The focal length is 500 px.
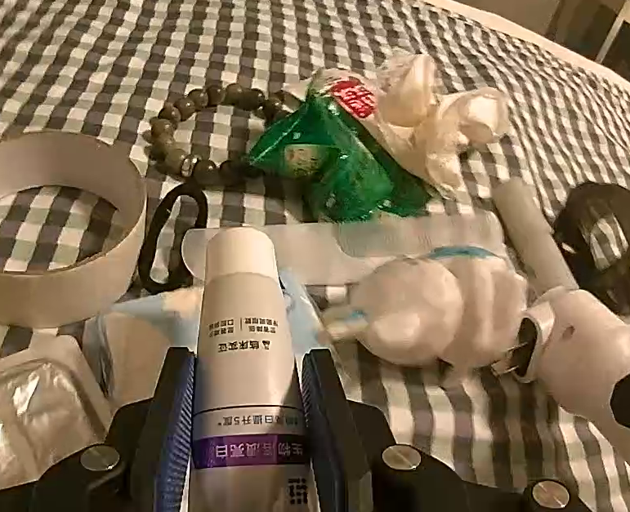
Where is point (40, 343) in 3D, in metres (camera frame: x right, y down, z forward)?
(-0.093, 0.031, 0.152)

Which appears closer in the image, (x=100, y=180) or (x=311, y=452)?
(x=311, y=452)

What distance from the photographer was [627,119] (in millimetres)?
440

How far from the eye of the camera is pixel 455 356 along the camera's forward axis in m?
0.176

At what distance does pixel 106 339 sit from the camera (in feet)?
0.491

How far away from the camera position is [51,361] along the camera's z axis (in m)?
0.148

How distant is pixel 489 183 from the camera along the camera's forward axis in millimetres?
280

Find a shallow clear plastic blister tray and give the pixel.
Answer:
(6,418)

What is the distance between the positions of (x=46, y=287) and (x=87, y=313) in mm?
23

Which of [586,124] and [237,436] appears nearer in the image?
[237,436]

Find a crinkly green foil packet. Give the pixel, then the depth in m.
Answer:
(332, 158), 0.217 m

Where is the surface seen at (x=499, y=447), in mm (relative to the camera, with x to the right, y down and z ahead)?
(74, 75, 179)

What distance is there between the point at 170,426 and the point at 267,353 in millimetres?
33

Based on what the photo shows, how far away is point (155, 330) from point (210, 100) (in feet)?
0.503

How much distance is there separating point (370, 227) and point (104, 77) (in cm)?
16.9

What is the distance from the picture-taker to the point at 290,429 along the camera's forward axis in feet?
0.344

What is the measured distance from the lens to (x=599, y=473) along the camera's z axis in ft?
0.601

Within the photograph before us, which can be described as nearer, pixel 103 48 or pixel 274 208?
pixel 274 208

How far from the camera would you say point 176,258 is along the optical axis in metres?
0.193

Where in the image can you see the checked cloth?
[21, 20]
